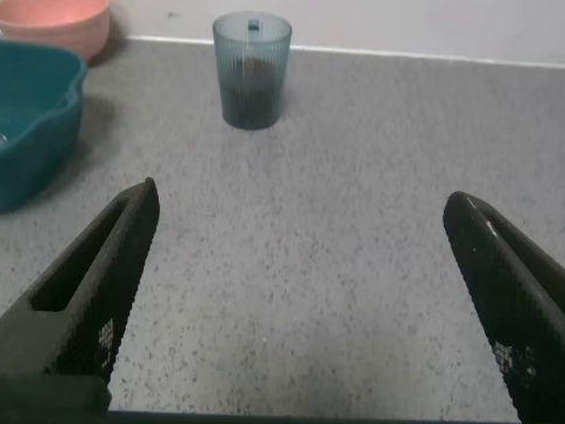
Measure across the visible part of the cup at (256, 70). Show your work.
Real span ≈ 7.6 cm
Edges: (217, 70), (286, 70)
Apparent span = 286 - 217 = 69 px
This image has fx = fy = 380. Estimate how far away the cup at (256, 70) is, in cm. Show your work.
Depth = focal length · real span / apparent span = 380 · 7.6 / 69 = 41.9 cm
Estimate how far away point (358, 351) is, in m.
0.269
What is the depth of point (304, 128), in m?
0.453
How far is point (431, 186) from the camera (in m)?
0.391
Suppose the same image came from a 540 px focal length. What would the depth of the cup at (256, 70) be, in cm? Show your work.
Depth = focal length · real span / apparent span = 540 · 7.6 / 69 = 59.5 cm
